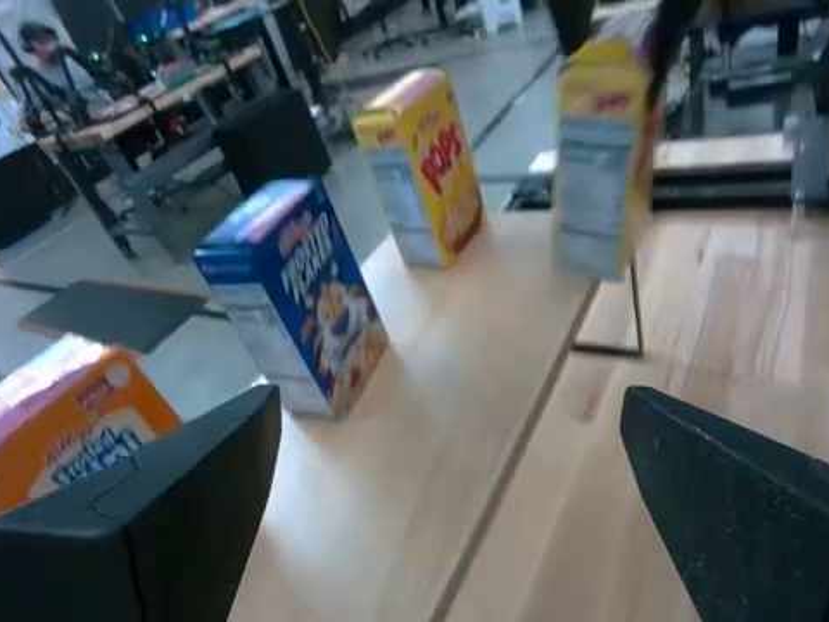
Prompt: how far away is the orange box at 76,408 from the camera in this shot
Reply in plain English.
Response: In camera coordinates, the orange box at 76,408 has a depth of 8.5 inches.

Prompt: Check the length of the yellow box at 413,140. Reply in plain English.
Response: The maximum extent of the yellow box at 413,140 is roughly 5.2 inches.

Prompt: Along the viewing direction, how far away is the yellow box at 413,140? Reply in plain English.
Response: Seen from the camera, the yellow box at 413,140 lies at a depth of 14.8 inches.

